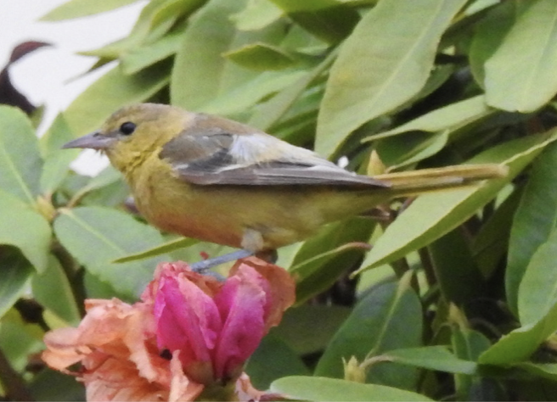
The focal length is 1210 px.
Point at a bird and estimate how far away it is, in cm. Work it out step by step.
Location: (243, 178)
Edge pixels: (66, 147), (504, 175)
Apparent size = sqrt((504 - 66)**2 + (175 - 147)**2) = 439 px
Actual size ~ 19.3 cm
Distance from the camera = focal length * actual size / apparent size = 1210 * 19.3 / 439 = 53.2 cm
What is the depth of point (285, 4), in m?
0.50
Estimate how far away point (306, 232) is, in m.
0.51
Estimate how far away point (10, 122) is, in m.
0.56
